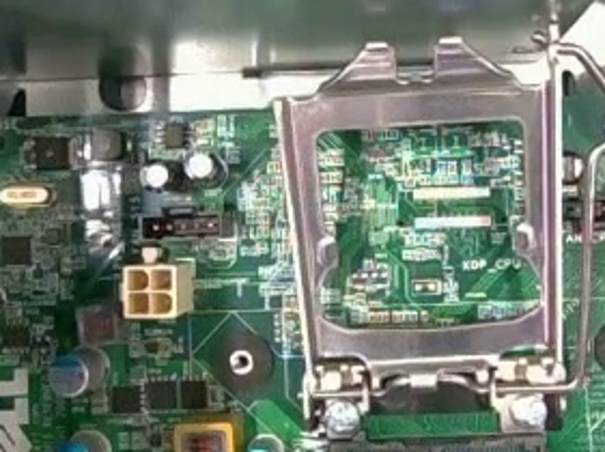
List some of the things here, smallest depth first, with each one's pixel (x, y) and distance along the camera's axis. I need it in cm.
- metal CPU socket frame: [461, 85], 14.4 cm
- white power connector: [153, 291], 15.7 cm

